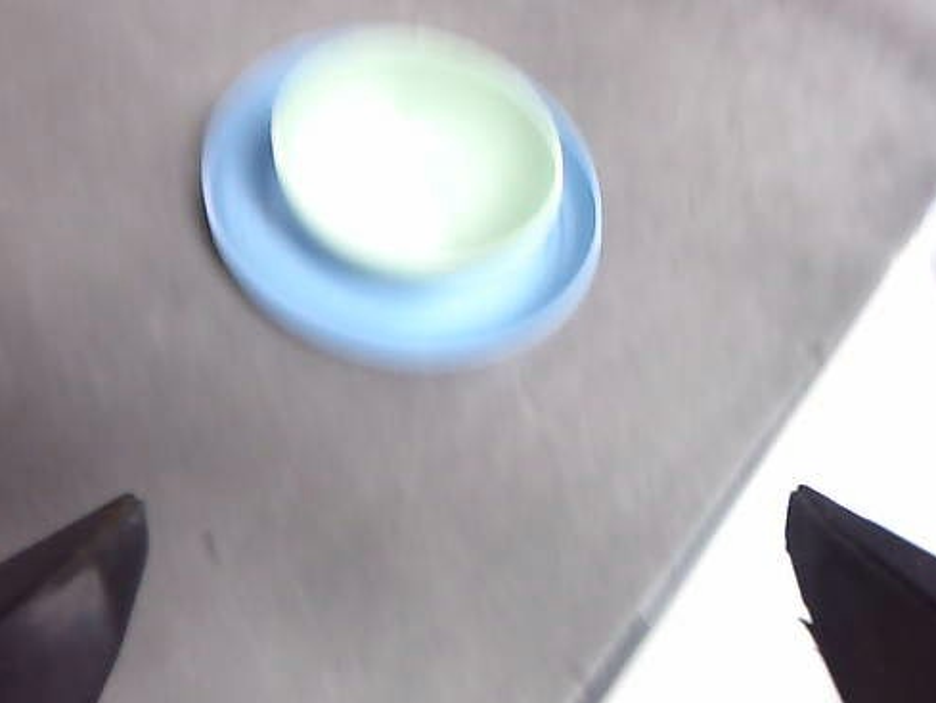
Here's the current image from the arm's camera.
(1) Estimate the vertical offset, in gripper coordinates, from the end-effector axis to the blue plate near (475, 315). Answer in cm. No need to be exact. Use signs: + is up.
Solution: -8
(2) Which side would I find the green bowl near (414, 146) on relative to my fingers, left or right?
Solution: left
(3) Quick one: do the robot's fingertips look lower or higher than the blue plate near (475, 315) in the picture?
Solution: Lower
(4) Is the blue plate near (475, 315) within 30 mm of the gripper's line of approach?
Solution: No
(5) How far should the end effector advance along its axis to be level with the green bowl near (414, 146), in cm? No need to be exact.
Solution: 37
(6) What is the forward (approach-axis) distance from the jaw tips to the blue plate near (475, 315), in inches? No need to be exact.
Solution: 11
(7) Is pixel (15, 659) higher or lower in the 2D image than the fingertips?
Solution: Lower
